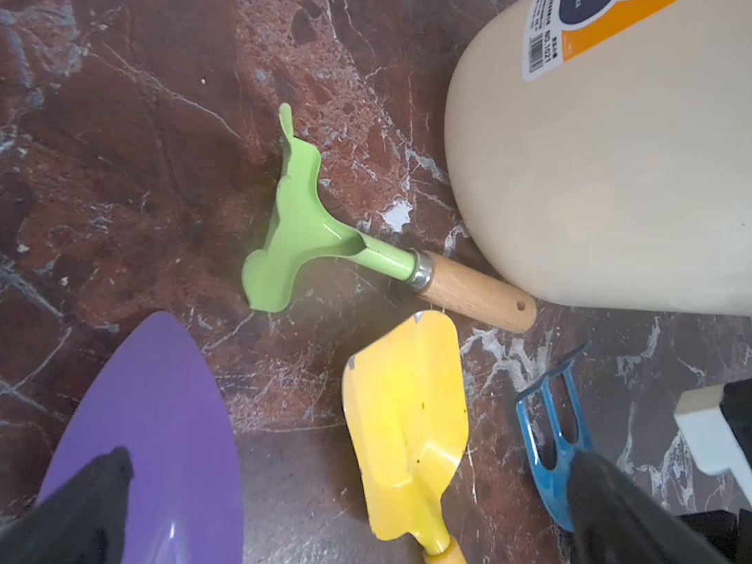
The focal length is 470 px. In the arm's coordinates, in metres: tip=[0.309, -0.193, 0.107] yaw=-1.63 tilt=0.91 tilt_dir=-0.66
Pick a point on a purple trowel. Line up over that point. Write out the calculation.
Purple trowel: pixel (151, 407)
Where the gripper would land: (201, 416)
Error right in the image: about -0.018 m
Error up in the image: about 0.005 m
Image right, in the arm's axes = (cos(yaw), sin(yaw)) = (cos(-1.63), sin(-1.63)) = (-0.059, -0.998)
Image up, in the arm's axes = (-sin(yaw), cos(yaw)) = (0.998, -0.059)
Move = error right * image right + error up * image up = -0.018 * (-0.059, -0.998) + 0.005 * (0.998, -0.059) = (0.006, 0.018) m
Target = tip + move = (0.309, -0.193) + (0.006, 0.018) = (0.315, -0.175) m
Length of the move = sqrt(0.006^2 + 0.018^2) = 0.019 m
Lined up before moving (within 0.02 m)? 0.019 < 0.02, so yes
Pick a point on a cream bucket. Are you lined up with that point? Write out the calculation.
Cream bucket: pixel (724, 138)
Where the gripper would land: (201, 416)
Error right in the image: about 0.118 m
Error up in the image: about 0.082 m
Image right, in the arm's axes = (cos(yaw), sin(yaw)) = (cos(-1.63), sin(-1.63)) = (-0.059, -0.998)
Image up, in the arm's axes = (-sin(yaw), cos(yaw)) = (0.998, -0.059)
Move = error right * image right + error up * image up = 0.118 * (-0.059, -0.998) + 0.082 * (0.998, -0.059) = (0.075, -0.123) m
Target = tip + move = (0.309, -0.193) + (0.075, -0.123) = (0.384, -0.316) m
Length of the move = sqrt(0.075^2 + (-0.123)^2) = 0.144 m
Lined up (within 0.02 m)? 0.144 >= 0.02, so no
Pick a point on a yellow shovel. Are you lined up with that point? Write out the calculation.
Yellow shovel: pixel (405, 407)
Where the gripper would land: (201, 416)
Error right in the image: about 0.097 m
Error up in the image: about -0.005 m
Image right, in the arm's axes = (cos(yaw), sin(yaw)) = (cos(-1.63), sin(-1.63)) = (-0.059, -0.998)
Image up, in the arm's axes = (-sin(yaw), cos(yaw)) = (0.998, -0.059)
Move = error right * image right + error up * image up = 0.097 * (-0.059, -0.998) + (-0.005) * (0.998, -0.059) = (-0.011, -0.097) m
Target = tip + move = (0.309, -0.193) + (-0.011, -0.097) = (0.298, -0.290) m
Length of the move = sqrt((-0.011)^2 + (-0.097)^2) = 0.098 m
Lined up (within 0.02 m)? 0.098 >= 0.02, so no
